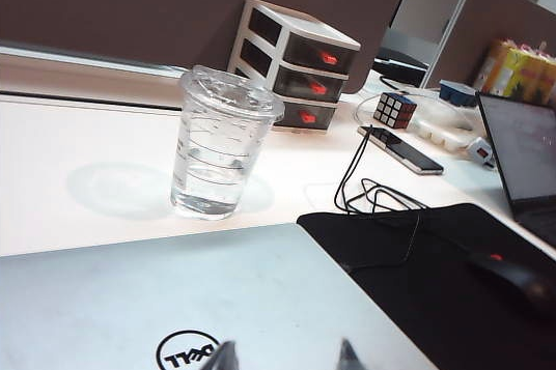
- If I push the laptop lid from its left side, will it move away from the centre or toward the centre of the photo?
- Toward the centre.
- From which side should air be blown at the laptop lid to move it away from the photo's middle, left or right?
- Right.
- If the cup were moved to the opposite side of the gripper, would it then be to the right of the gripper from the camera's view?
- Yes.
